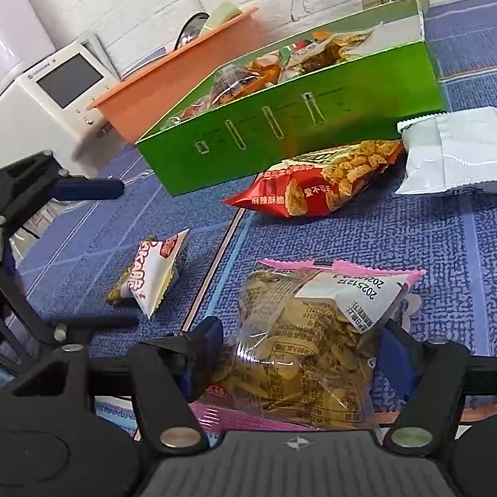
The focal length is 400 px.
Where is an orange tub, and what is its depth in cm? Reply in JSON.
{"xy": [175, 78], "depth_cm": 54.0}
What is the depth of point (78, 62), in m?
0.754
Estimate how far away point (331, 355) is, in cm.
11.3
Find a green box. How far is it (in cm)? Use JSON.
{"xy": [297, 131], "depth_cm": 29.9}
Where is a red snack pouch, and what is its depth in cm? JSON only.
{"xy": [324, 187], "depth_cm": 22.6}
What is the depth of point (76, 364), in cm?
7.4
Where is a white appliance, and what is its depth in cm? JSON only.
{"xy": [49, 90], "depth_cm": 67.8}
